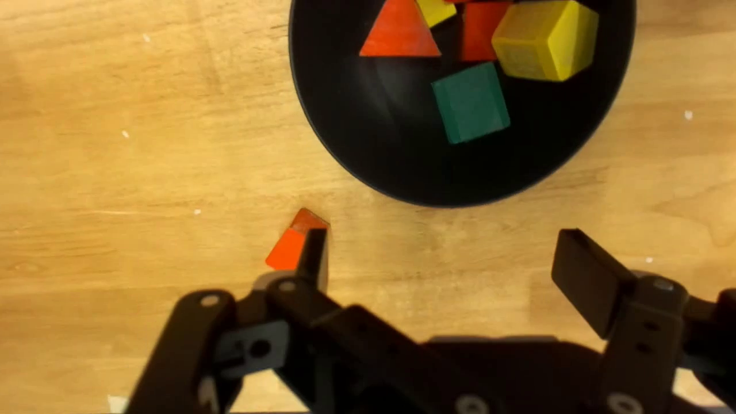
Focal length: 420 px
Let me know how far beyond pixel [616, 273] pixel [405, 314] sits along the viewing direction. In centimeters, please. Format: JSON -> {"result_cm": 23.2}
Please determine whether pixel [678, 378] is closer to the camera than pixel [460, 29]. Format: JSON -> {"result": false}
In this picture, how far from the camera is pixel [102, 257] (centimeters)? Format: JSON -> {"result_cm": 36.3}
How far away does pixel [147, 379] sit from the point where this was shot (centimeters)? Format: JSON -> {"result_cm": 8.1}
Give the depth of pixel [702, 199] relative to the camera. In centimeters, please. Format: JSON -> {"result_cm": 29.8}
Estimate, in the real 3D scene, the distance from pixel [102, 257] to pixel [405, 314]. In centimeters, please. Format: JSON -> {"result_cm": 26.5}
